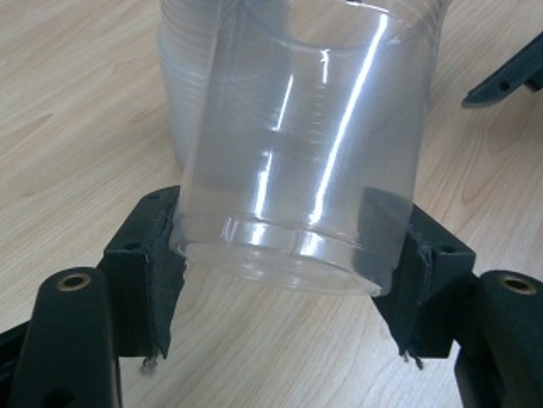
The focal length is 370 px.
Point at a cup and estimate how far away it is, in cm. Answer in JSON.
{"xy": [291, 218], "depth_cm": 7.2}
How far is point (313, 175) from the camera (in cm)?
7.3
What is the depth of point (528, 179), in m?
0.265
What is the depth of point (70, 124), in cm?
27.8
